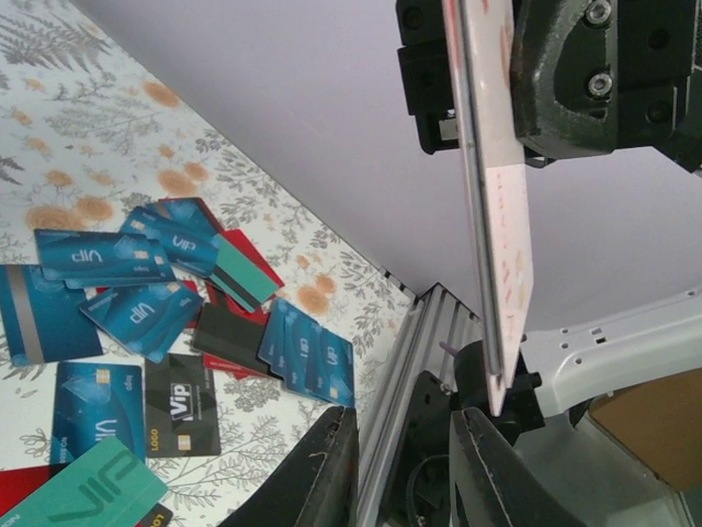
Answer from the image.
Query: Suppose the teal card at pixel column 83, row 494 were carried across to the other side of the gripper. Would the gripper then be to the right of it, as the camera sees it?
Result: no
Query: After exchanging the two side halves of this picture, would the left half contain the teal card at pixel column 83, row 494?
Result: no
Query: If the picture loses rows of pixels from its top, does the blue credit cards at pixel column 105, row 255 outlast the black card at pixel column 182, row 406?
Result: no
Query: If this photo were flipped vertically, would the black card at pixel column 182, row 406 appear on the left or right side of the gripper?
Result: left
